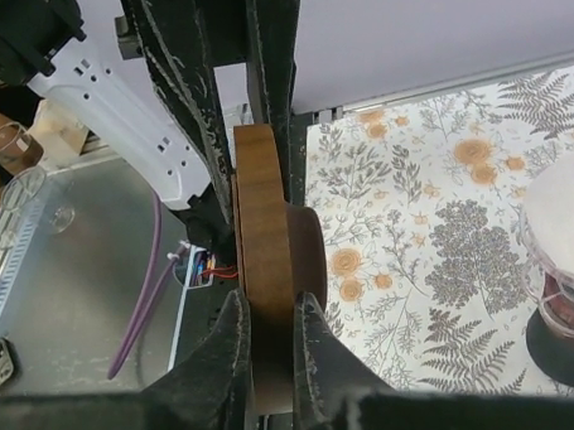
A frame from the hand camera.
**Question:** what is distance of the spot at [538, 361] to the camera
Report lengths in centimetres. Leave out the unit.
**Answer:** 45.5

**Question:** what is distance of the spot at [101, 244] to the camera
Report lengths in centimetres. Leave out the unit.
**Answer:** 78.3

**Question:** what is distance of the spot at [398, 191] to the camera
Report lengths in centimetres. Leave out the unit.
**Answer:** 65.0

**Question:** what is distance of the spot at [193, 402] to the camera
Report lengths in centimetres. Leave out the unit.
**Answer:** 6.8

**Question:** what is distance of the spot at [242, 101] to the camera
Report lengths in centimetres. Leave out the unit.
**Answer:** 86.9

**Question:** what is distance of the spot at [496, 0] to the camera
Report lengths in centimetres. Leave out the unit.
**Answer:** 70.0

